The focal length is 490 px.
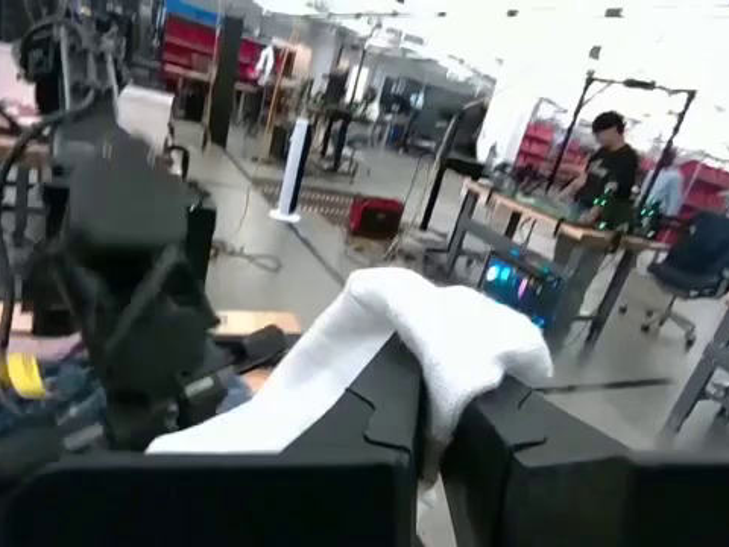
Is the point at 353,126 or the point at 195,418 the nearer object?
the point at 195,418

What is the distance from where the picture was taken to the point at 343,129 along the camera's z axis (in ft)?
17.950

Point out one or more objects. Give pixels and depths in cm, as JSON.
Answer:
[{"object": "white garment", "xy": [444, 359], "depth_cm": 8.2}]

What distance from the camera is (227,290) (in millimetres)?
2916

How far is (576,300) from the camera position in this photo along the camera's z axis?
10.662 ft

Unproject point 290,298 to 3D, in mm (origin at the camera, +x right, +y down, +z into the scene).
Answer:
(-452, 154, 3052)

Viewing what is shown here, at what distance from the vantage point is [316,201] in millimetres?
4924

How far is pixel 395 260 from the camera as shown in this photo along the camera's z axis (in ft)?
13.537

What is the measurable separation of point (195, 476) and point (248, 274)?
3275 mm

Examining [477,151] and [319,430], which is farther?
[477,151]

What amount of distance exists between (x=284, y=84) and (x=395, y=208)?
233.8 cm

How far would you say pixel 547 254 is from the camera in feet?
10.872

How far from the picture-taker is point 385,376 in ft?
0.261

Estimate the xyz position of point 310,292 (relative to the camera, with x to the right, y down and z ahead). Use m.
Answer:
(-0.349, 0.123, 3.216)

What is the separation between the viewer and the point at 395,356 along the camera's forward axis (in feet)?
0.289

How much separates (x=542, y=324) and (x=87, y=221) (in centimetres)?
323.2

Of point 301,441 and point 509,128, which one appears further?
point 509,128

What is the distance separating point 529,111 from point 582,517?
4.410 metres
